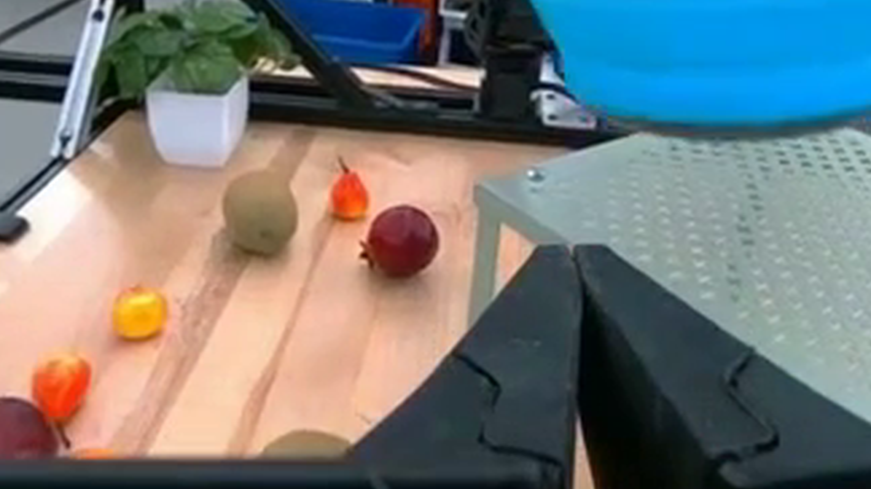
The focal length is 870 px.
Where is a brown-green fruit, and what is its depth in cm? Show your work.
Pixel: (259, 210)
Edges: (260, 173), (260, 253)
Apparent size = 253 - 173 = 80 px
True size ≈ 5.6 cm
Distance from the camera = focal length · true size / apparent size = 870 · 5.6 / 80 = 60.9 cm
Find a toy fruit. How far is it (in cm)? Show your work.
Pixel: (399, 248)
Edges: (388, 276), (415, 209)
Apparent size = √((415 - 388)² + (276 - 209)²) = 72 px
True size ≈ 4.8 cm
Distance from the camera = focal length · true size / apparent size = 870 · 4.8 / 72 = 58.0 cm
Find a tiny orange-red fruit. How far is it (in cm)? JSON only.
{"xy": [63, 369], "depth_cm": 44.6}
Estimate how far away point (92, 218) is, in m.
0.64
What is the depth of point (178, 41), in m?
0.67
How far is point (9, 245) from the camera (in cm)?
59.3
